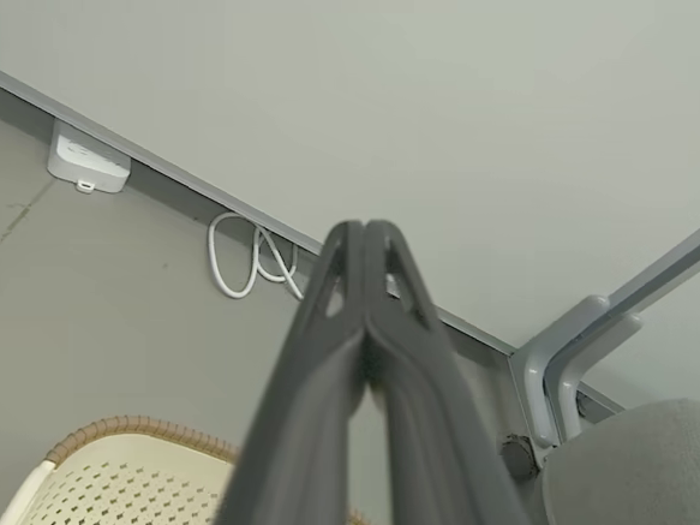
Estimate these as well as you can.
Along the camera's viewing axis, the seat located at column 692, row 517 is fifty-five centimetres out.
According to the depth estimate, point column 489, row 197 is seventy-six centimetres from the camera.
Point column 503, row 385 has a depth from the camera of one hundred one centimetres.
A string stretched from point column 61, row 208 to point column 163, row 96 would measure eighteen centimetres.
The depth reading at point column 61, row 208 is seventy-one centimetres.
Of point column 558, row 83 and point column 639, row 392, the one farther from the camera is point column 639, row 392.
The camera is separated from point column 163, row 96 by sixty-nine centimetres.
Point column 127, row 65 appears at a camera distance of sixty-six centimetres.
